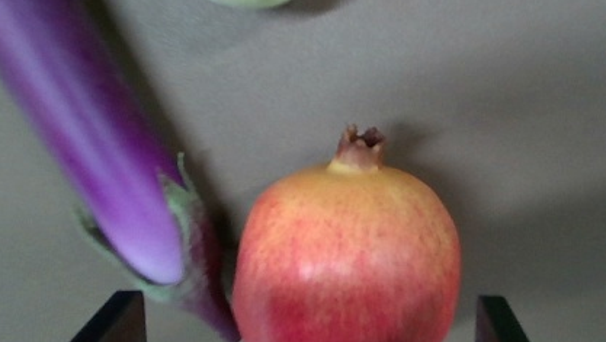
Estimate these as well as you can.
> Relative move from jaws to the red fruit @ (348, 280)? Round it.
right: 1 cm / up: 1 cm / back: 1 cm
